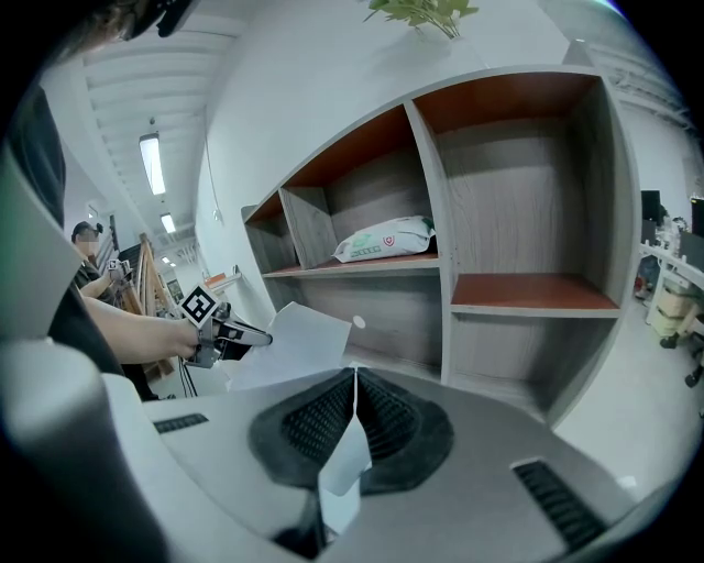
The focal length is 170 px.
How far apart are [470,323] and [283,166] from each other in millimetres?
722

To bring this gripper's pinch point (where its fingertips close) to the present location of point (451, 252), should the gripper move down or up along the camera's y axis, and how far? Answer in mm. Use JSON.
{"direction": "up", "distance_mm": 100}

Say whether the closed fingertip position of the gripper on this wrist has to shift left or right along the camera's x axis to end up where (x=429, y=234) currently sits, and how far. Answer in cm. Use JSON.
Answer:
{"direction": "right", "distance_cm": 11.6}

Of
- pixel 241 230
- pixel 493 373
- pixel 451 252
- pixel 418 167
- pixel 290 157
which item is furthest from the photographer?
pixel 241 230

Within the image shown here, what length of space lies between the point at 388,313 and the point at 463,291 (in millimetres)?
251

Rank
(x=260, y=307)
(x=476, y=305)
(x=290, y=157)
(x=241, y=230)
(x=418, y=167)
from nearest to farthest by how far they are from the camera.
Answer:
(x=476, y=305) < (x=418, y=167) < (x=290, y=157) < (x=241, y=230) < (x=260, y=307)

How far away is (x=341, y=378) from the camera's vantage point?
9.2 cm

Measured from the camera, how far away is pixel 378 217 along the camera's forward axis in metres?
0.364

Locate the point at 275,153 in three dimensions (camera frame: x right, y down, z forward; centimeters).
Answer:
(-28.5, -47.6, 47.9)

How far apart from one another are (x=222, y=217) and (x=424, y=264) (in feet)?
5.250

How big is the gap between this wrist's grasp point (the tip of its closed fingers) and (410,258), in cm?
18.2

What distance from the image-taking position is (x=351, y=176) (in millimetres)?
363

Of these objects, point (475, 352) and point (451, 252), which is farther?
point (475, 352)

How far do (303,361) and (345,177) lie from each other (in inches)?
17.28

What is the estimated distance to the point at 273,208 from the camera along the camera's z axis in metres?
0.478

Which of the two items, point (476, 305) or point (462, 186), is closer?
point (476, 305)

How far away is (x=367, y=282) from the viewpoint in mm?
461

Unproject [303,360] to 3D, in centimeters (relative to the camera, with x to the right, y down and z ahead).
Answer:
(-10.6, 15.9, 32.1)

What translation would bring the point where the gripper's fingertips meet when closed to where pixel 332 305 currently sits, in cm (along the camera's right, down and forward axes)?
(-7.1, 2.5, 50.1)

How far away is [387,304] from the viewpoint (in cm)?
44.9

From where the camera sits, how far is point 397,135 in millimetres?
220

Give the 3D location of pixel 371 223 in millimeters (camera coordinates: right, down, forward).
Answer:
(42, -145, 383)

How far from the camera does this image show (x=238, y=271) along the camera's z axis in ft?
4.247

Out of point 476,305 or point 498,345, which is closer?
point 476,305

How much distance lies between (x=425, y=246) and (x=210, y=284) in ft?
4.954

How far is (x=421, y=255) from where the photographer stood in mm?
234

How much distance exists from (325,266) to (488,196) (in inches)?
13.84
